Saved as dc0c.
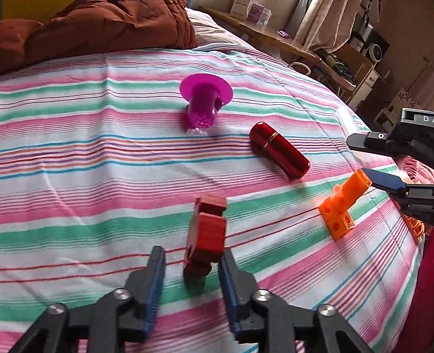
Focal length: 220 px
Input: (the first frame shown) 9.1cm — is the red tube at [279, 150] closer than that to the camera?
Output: No.
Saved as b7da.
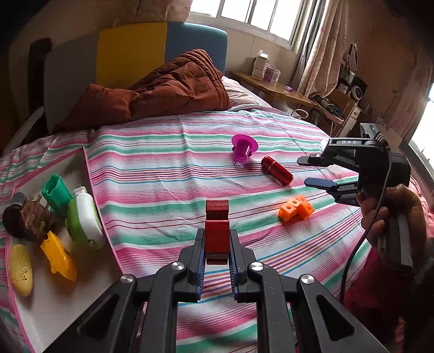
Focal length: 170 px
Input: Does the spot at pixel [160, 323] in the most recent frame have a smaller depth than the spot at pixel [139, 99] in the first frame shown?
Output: Yes.
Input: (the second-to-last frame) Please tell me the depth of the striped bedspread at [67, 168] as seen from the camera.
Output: 14cm.
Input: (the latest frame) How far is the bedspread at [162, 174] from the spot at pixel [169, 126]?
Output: 16cm.
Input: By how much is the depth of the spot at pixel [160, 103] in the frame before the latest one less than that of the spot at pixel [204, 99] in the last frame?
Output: 20cm.
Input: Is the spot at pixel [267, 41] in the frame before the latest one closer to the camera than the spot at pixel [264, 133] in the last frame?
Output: No.
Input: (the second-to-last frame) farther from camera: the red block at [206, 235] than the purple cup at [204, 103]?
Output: No.
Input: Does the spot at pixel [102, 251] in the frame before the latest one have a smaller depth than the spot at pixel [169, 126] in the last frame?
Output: Yes.
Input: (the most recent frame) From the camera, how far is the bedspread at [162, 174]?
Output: 27cm.
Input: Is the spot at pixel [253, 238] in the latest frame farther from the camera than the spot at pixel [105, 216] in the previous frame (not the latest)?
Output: Yes.
